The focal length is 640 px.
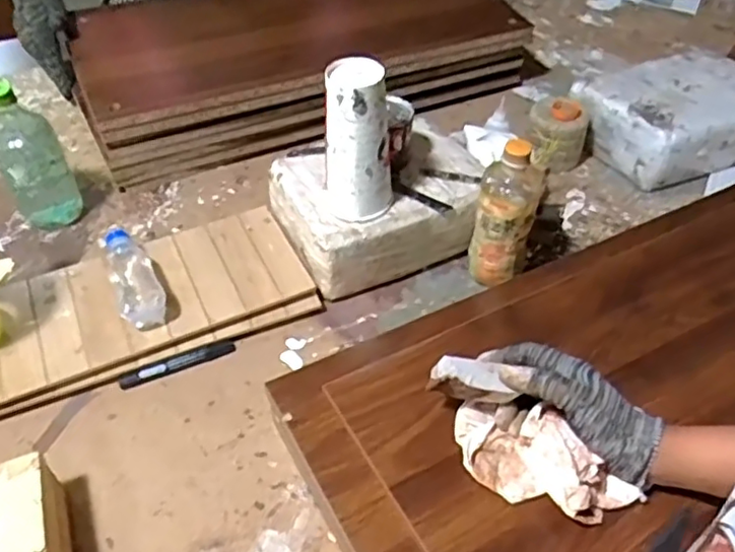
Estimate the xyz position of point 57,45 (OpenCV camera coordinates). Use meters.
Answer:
(-0.497, -0.370, 1.019)

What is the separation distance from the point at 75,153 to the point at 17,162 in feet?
0.737

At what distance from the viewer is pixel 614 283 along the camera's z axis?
71.7 centimetres

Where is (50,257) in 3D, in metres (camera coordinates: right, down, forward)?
(-0.431, -0.026, 0.864)

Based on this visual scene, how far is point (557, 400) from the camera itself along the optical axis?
0.499 m

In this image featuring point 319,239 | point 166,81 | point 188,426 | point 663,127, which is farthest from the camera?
point 166,81

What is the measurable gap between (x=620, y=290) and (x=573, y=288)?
2.08 inches

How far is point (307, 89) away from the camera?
3.223 feet

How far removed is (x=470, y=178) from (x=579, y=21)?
2.700ft

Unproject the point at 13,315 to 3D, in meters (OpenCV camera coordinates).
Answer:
(-0.417, 0.046, 0.749)

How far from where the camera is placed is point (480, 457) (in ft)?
1.763

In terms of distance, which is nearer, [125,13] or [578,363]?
[578,363]

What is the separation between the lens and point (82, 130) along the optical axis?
1.062 metres

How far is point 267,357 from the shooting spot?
753 mm

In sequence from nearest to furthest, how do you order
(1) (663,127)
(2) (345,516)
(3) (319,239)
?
1. (2) (345,516)
2. (3) (319,239)
3. (1) (663,127)

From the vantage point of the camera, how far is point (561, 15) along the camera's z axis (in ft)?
4.793

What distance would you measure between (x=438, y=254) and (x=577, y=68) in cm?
68.7

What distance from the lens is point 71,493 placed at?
0.625m

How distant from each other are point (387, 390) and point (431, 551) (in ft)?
0.550

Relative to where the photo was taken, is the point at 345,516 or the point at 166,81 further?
the point at 166,81

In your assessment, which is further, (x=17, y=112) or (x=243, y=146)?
(x=243, y=146)

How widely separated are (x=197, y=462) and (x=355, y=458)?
179 mm

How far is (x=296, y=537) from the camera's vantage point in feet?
1.930
